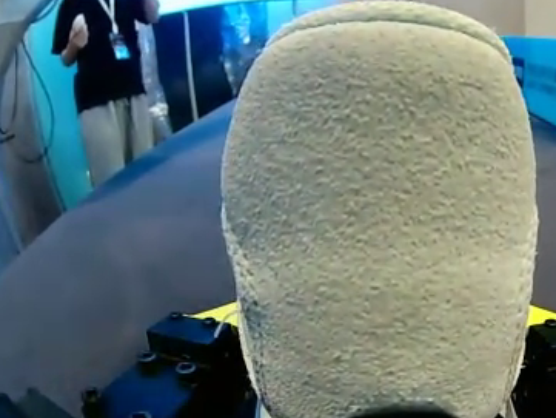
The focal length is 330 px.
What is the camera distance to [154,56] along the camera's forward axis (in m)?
2.136

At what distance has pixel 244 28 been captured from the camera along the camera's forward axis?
6.217 feet

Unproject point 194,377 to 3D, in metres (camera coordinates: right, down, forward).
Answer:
(-0.023, 0.040, 0.071)

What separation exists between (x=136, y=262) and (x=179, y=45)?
2.076 m

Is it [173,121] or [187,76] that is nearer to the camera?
[187,76]

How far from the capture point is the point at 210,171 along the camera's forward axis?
0.363 meters

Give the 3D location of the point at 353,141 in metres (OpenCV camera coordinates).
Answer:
(0.012, -0.011, 0.051)

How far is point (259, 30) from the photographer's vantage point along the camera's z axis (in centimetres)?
190.5

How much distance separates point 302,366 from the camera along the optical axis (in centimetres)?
5.8

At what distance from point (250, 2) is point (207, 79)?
63.0cm

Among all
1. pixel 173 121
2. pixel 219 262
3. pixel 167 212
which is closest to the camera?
pixel 219 262

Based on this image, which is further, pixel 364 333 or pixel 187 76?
pixel 187 76

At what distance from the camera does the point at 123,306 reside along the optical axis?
0.597 ft

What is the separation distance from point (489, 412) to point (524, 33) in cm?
194.4

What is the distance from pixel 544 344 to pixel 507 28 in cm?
191.6

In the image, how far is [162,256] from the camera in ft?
0.735

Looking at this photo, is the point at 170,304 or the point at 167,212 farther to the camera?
the point at 167,212

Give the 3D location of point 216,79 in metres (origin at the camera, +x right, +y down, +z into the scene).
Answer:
(-0.456, -0.837, 2.046)

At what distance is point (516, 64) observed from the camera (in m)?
0.432

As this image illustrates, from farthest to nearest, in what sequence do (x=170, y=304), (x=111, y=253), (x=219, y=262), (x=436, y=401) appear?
(x=111, y=253) > (x=219, y=262) > (x=170, y=304) > (x=436, y=401)

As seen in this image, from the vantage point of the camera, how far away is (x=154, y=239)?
24.7 centimetres

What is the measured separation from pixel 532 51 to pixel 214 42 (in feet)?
6.459
